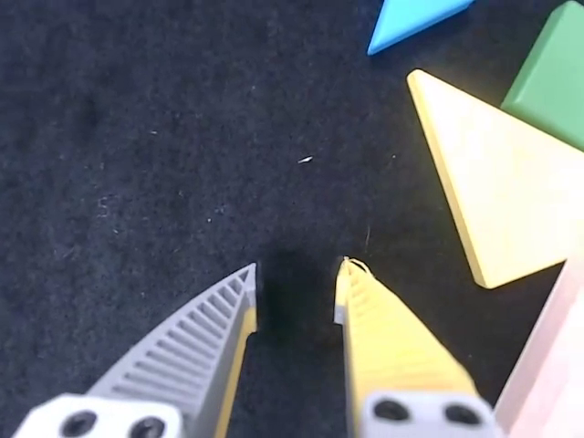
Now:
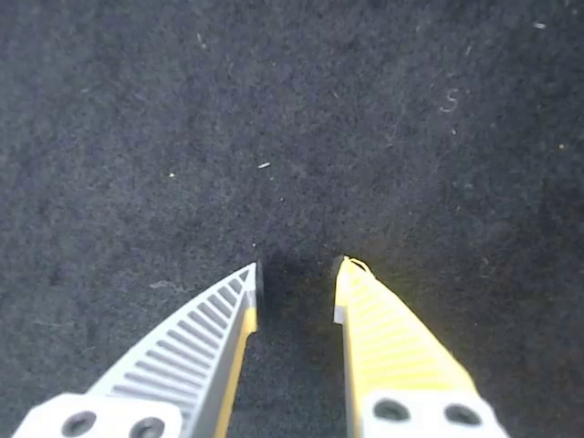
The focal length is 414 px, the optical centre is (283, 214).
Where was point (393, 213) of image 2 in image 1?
[89, 312]
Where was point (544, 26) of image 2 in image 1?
[159, 131]
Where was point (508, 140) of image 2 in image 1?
[163, 227]
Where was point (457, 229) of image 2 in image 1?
[148, 312]
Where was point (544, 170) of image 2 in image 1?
[201, 244]
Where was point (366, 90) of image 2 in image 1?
[33, 215]
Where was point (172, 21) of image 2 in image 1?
out of view
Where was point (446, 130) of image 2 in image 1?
[110, 232]
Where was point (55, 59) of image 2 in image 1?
out of view
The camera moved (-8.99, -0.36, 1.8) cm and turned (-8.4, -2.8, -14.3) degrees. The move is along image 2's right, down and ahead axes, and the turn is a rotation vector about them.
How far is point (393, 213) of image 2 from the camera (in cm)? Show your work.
Same point in image 1: (89, 312)
Lens distortion: small
Without the rotation = (89, 312) rotated by (8.4, 2.8, 14.3) degrees = (106, 203)
Disparity in x = 106 - 393 = -287 px
Pixels from centre = 106 - 283 = -177 px
Depth = (focal length * move right - pixels from centre * move ahead) / disparity = (414 * (-8.99) - (-177) * 1.8) / (-287) = (-3721.86 - (-318.6)) / (-287) = -3403.26 / (-287) = 11.9 cm
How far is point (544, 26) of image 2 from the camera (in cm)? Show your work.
Same point in image 1: (159, 131)
Lens distortion: small
Without the rotation = (159, 131) rotated by (8.4, 2.8, 14.3) degrees = (208, 40)
Disparity in x = 208 - 544 = -336 px
Pixels from centre = 208 - 283 = -75 px
Depth = (focal length * move right - pixels from centre * move ahead) / disparity = (414 * (-8.99) - (-75) * 1.8) / (-336) = (-3721.86 - (-135)) / (-336) = -3586.86 / (-336) = 10.7 cm
